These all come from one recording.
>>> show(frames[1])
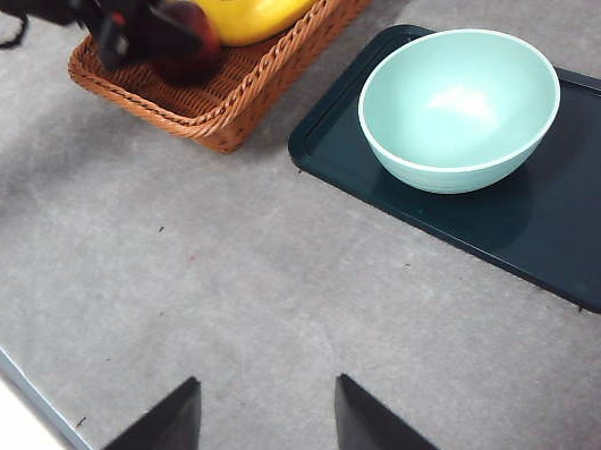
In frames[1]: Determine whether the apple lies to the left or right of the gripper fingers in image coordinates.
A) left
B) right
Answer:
A)
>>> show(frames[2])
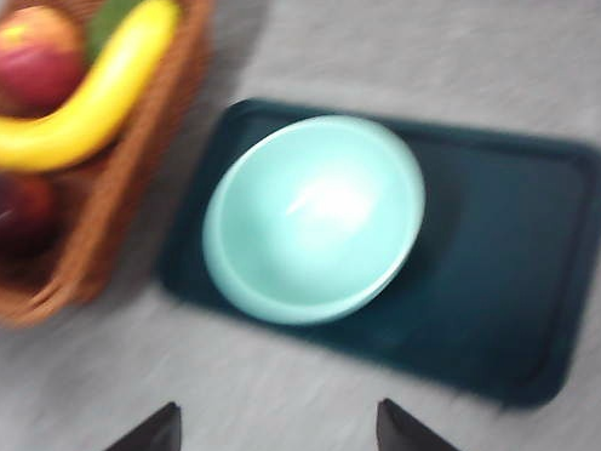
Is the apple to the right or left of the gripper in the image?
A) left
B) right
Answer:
A)
